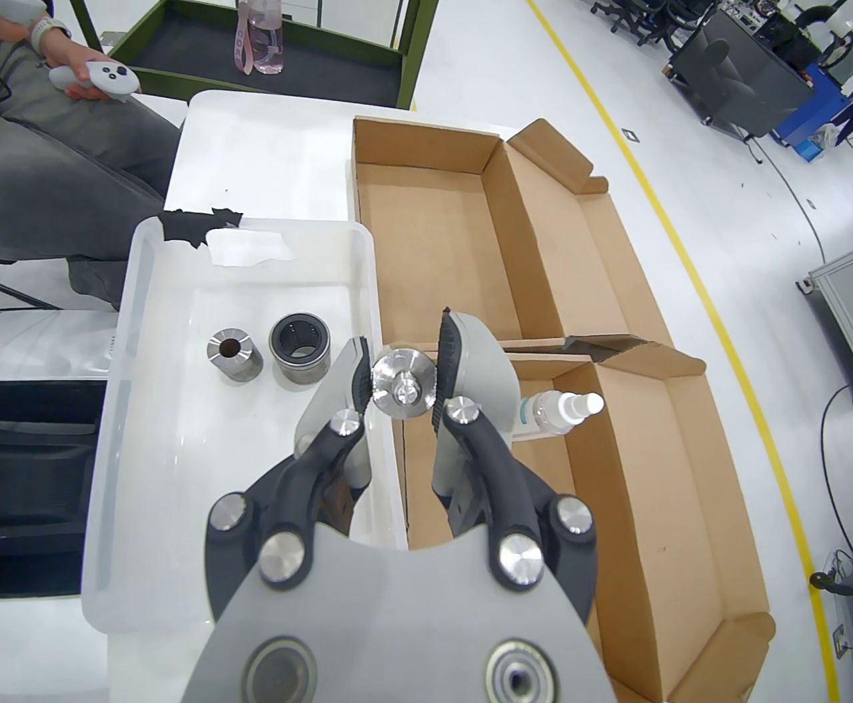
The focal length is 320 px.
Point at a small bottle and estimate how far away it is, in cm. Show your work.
Position in the image: (549, 413)
Opposite edges: (554, 390), (560, 435)
Apparent size = √((560 − 554)² + (435 − 390)²) = 45 px
Physical size ≈ 3.9 cm
Depth = focal length × physical size / apparent size = 320 × 3.9 / 45 = 27.7 cm
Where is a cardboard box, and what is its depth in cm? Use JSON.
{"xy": [680, 623], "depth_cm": 27.6}
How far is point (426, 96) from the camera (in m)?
1.598
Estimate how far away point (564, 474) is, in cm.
35.4
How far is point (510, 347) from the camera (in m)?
0.324
